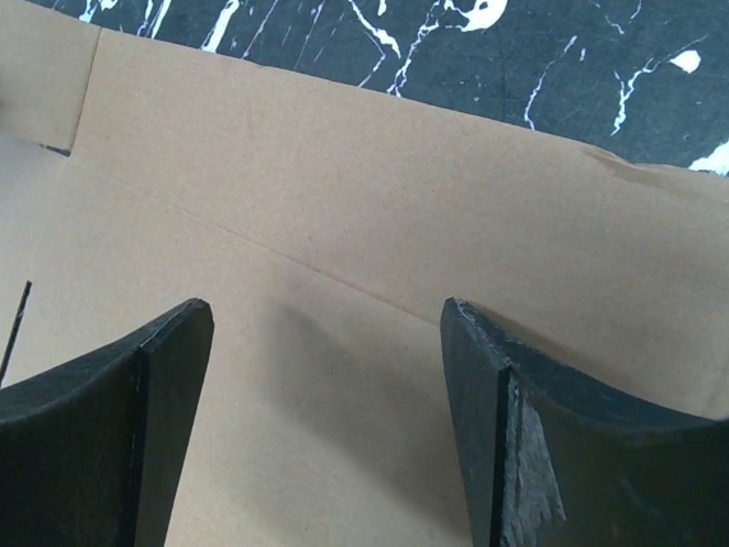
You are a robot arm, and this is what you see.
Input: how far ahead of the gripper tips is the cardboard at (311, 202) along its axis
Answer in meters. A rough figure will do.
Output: 0.05
